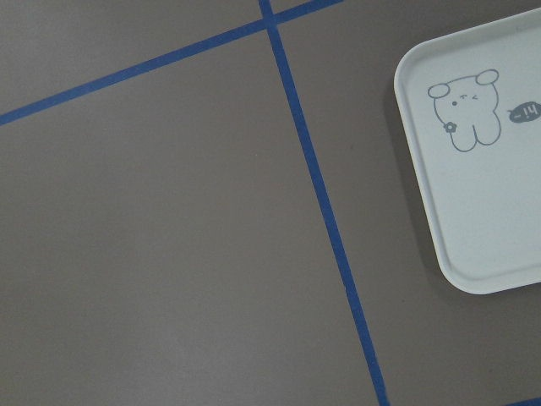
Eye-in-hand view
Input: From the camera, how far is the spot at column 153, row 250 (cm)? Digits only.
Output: 38.2
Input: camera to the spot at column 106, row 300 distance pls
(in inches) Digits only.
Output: 15.4
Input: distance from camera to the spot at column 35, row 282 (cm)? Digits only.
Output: 39.9
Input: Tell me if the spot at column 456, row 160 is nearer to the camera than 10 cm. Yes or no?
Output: no
